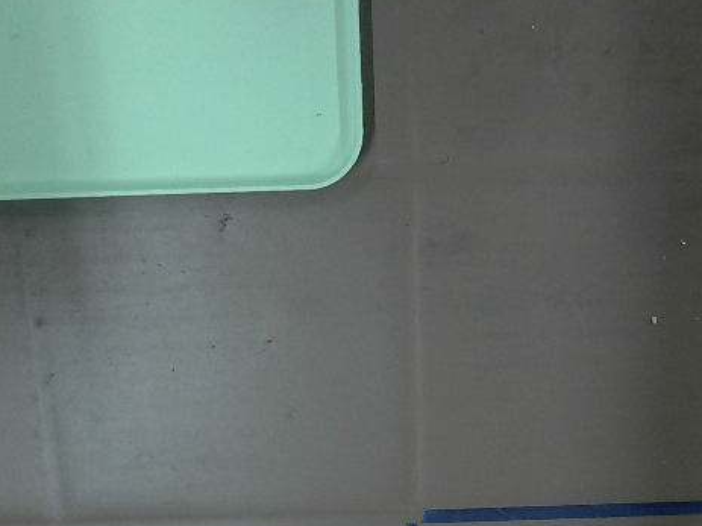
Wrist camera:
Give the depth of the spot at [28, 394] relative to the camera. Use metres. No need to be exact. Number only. 0.46
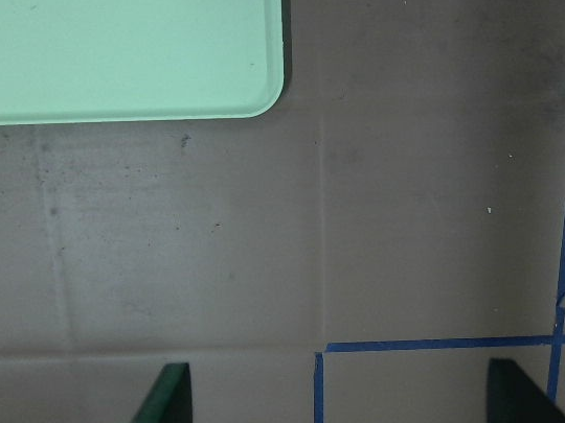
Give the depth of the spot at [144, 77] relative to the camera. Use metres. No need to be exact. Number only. 0.41
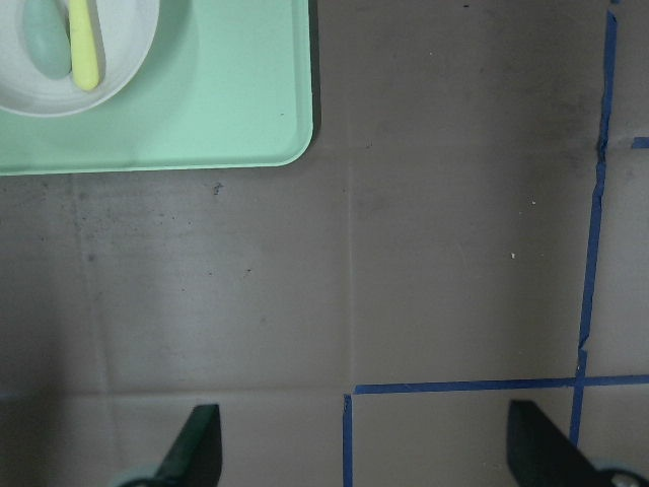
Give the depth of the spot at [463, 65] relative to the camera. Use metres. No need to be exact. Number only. 0.41
